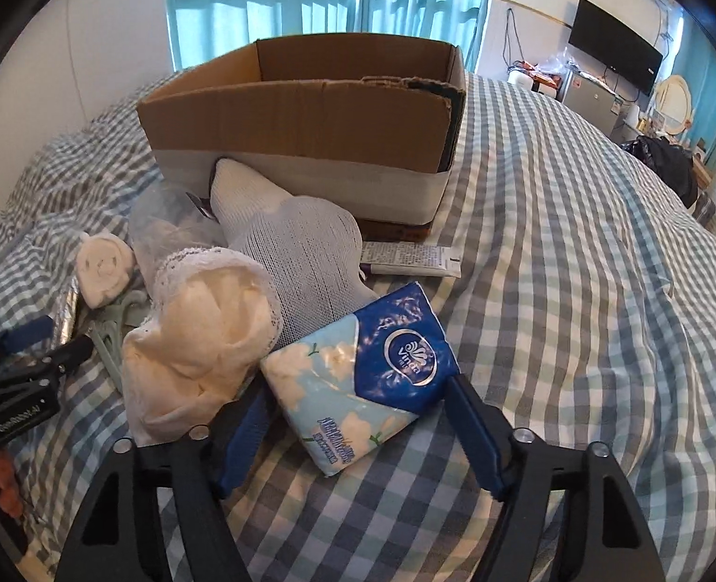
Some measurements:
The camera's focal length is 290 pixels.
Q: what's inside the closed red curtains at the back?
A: the curtains are teal, not red
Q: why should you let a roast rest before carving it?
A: resting lets the juices settle back into the meat so less runs out when you cut it.
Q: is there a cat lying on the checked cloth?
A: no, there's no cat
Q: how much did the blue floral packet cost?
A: i can't tell what it cost from a photo.
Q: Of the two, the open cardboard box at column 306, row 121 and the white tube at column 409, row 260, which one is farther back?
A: the white tube
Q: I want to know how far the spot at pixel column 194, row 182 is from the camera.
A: approximately 7.0 inches
